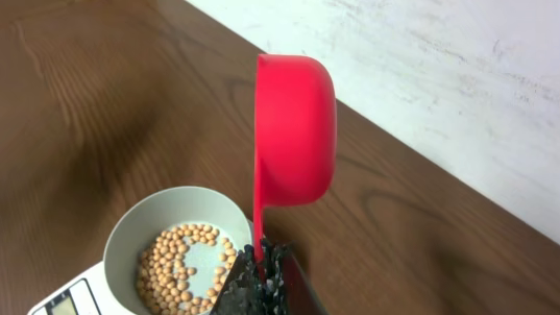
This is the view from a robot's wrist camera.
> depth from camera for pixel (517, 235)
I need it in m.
0.380
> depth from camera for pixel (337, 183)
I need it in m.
0.422
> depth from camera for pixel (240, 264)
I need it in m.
0.089
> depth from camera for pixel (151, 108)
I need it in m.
0.516
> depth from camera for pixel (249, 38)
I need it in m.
0.647
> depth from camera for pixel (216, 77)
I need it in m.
0.573
